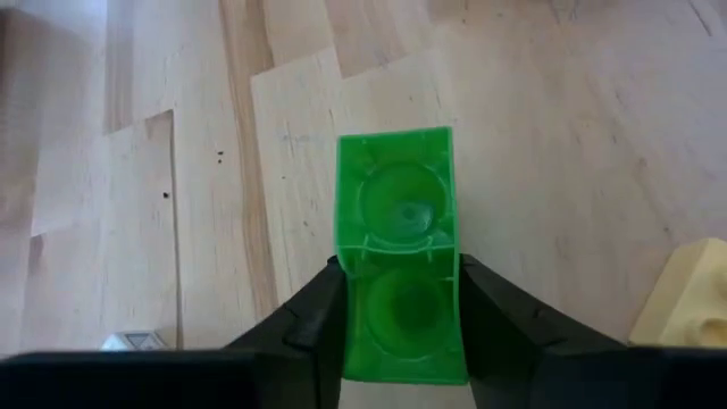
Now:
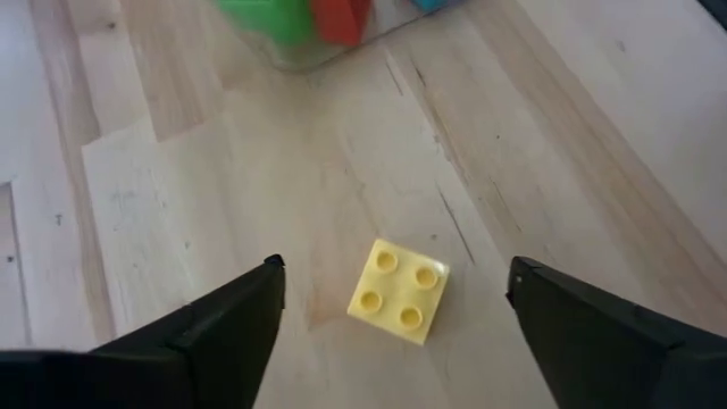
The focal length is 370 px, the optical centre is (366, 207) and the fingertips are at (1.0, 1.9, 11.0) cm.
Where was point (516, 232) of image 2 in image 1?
out of view
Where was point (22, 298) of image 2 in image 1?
[175, 241]
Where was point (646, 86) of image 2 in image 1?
out of view
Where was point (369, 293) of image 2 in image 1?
[711, 321]
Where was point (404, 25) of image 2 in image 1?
out of view
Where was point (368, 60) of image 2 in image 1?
out of view
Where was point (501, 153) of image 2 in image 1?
out of view
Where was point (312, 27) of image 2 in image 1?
out of view
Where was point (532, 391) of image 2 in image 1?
out of view
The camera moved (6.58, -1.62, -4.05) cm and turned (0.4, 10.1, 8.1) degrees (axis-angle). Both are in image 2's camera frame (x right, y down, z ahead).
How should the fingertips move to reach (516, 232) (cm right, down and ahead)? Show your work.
In image 1: out of view, so can't triangulate
Depth: about 15.7 cm
Right of the camera = (x - centre x) * depth / focal length = (516 - 366) * 15.7 / 370 = 6.4 cm
Down from the camera = (y - centre y) * depth / focal length = (232 - 207) * 15.7 / 370 = 1.1 cm
From the fingertips = (right, down, depth) - fingertips = (6.4, 1.1, 15.7) - (1.0, 1.9, 11.0) = (5.4, -0.8, 4.7) cm
Between the fingers? no
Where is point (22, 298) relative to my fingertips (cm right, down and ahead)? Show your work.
In image 1: (175, 241)
Lens distortion: small
With the camera's turn undone = (175, 241) rotated by (-0.4, -10.1, -8.1) degrees = (91, 282)
Parallax in x = 91 - 22 = 69 px
Pixels from centre = 91 - 366 = -275 px
Depth = (focal length * move right - pixels from centre * move ahead) / parallax = (370 * 6.58 - (-275) * (-4.05)) / 69 = (2434.6 - 1113.75) / 69 = 1320.85 / 69 = 19.1 cm
Right of the camera: about -18.1 cm
Down from the camera: about 4.7 cm
From the fingertips = (right, down, depth) - fingertips = (-18.1, 4.7, 19.1) - (1.0, 1.9, 11.0) = (-19.1, 2.8, 8.1) cm
Between the fingers? no
